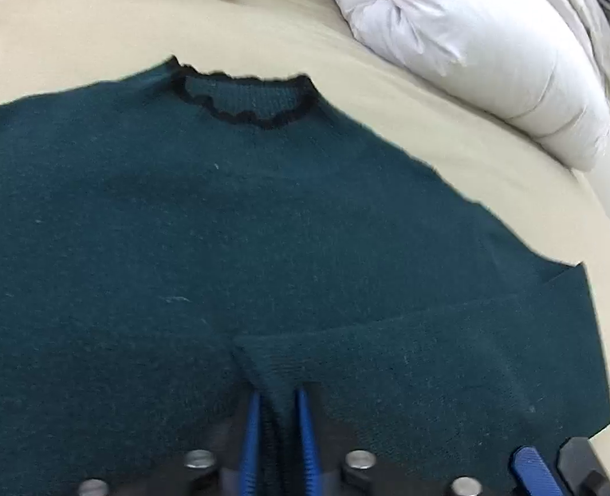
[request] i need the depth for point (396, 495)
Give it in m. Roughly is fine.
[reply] 0.06 meters.
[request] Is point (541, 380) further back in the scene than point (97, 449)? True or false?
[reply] True.
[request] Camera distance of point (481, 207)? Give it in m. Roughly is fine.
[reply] 0.27 meters.
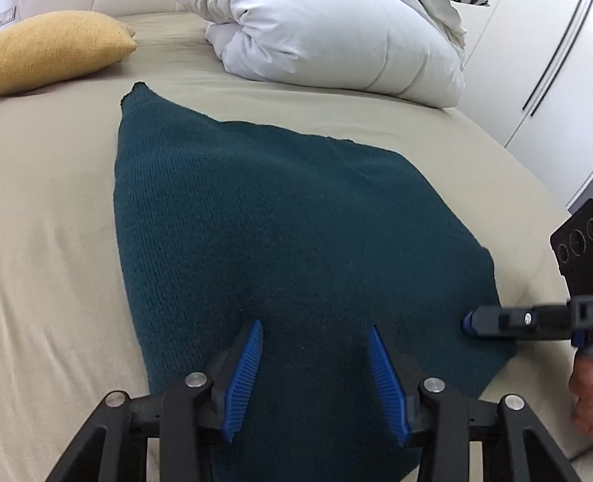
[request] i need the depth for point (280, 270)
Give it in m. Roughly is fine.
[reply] 0.14 meters.
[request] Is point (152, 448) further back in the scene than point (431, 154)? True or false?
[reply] False.
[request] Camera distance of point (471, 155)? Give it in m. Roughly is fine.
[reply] 0.48 meters.
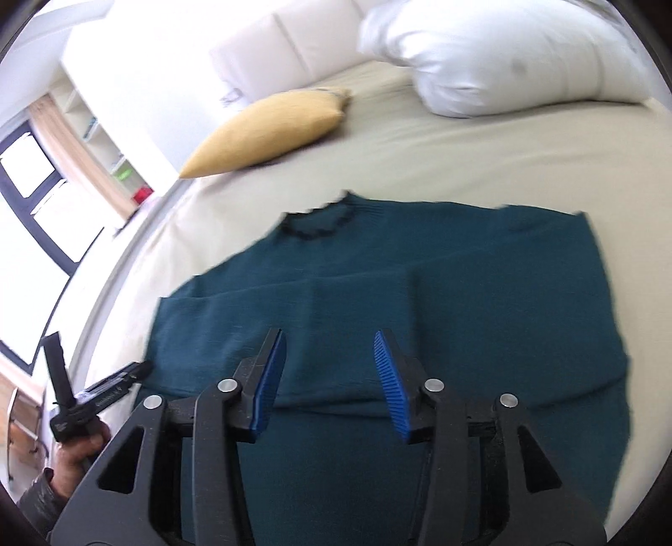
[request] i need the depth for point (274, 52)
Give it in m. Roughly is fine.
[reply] 1.15 meters.
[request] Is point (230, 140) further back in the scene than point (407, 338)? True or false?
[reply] True.
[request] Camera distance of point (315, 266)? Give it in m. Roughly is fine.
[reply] 0.26 meters.
